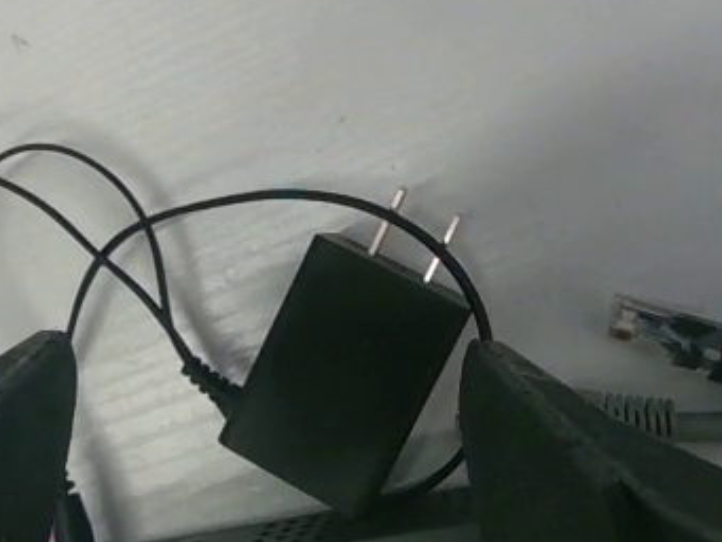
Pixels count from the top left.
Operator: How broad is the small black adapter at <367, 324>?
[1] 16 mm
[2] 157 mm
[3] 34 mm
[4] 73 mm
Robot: 3
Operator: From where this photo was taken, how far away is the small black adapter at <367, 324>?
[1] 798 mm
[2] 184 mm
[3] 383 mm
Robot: 2
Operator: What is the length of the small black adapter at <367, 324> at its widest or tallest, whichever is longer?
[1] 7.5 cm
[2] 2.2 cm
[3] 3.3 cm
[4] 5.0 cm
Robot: 4
